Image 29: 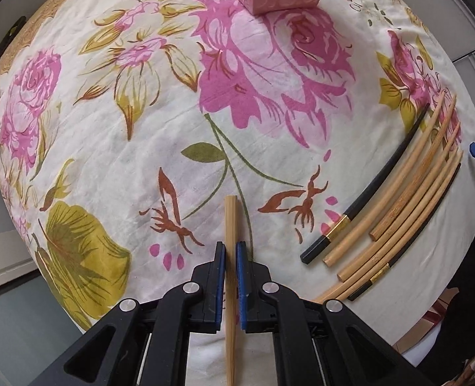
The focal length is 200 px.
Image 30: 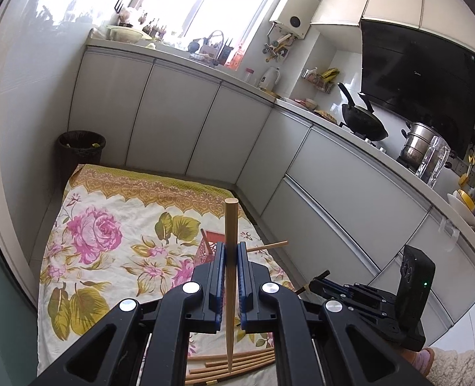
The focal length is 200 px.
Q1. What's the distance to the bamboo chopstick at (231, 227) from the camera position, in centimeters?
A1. approx. 11.7 centimetres

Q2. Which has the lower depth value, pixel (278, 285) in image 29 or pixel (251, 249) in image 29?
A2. pixel (278, 285) in image 29

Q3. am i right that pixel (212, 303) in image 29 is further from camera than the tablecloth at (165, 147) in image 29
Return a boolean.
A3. false

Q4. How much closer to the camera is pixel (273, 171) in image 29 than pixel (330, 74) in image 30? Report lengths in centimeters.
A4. 126.9 centimetres

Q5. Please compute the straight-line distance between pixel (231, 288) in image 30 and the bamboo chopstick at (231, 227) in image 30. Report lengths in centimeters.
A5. approx. 4.2 centimetres

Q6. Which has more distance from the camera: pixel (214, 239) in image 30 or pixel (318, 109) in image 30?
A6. pixel (318, 109) in image 30

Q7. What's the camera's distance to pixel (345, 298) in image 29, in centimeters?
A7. approx. 12.2 centimetres

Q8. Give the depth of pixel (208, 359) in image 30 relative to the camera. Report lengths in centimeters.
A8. approx. 26.6 centimetres

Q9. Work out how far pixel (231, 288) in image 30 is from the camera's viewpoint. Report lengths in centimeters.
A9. approx. 12.1 centimetres

